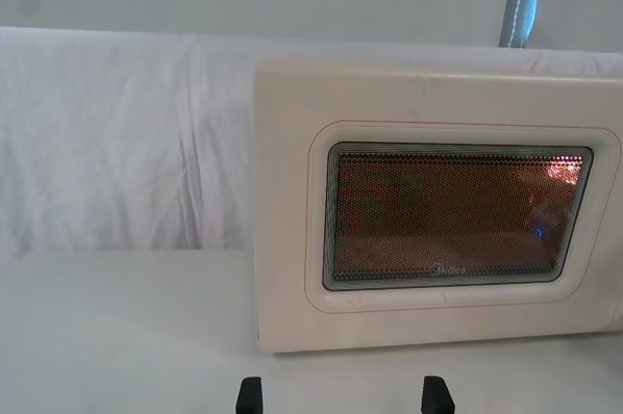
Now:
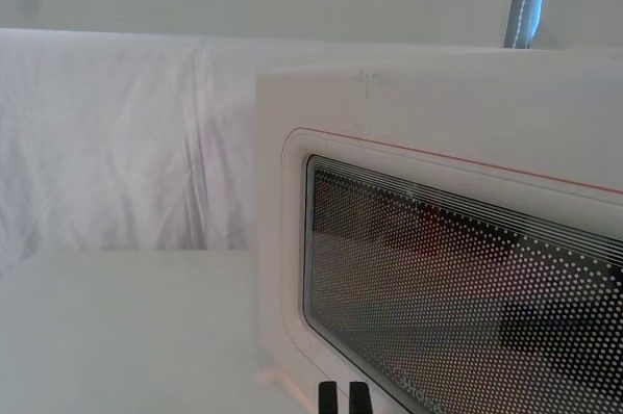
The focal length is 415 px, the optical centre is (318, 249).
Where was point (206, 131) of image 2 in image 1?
[201, 130]
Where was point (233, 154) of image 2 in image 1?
[228, 153]
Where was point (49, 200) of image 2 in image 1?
[42, 199]
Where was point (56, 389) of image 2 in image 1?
[48, 389]
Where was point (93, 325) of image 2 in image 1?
[86, 324]
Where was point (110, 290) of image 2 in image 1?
[104, 290]
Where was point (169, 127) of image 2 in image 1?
[163, 126]
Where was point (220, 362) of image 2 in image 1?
[214, 361]
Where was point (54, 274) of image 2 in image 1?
[47, 273]
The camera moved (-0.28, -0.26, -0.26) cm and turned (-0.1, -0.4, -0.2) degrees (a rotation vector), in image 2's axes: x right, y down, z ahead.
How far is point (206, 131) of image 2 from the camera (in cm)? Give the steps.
Same point in image 1: (201, 130)
Lens distortion: small
Corrected for the turn = (201, 130) rotated by (0.1, 0.4, 0.2) degrees = (204, 129)
Shift in x = 204 − 206 = -2 px, too small to triangulate
Depth by eye ≈ 62.8 cm
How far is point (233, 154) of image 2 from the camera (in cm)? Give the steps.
Same point in image 1: (228, 153)
Lens distortion: small
Corrected for the turn = (228, 153) rotated by (0.1, 0.4, 0.2) degrees = (231, 152)
Shift in x = 231 − 233 = -2 px, too small to triangulate
Depth by eye ≈ 64.5 cm
